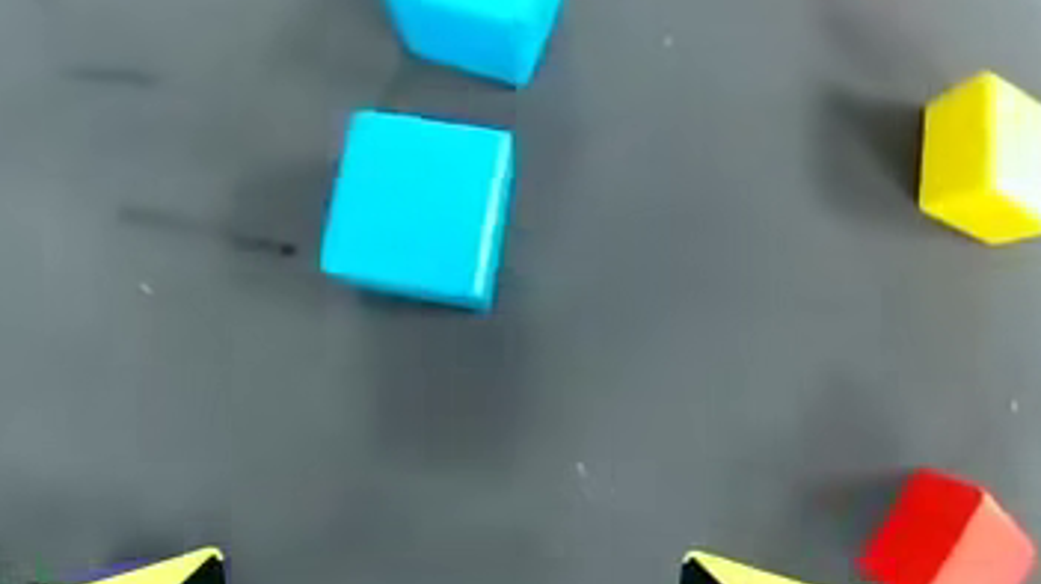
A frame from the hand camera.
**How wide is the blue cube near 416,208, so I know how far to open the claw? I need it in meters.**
The blue cube near 416,208: about 0.031 m.

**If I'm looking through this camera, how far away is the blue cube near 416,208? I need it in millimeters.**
About 106 mm.

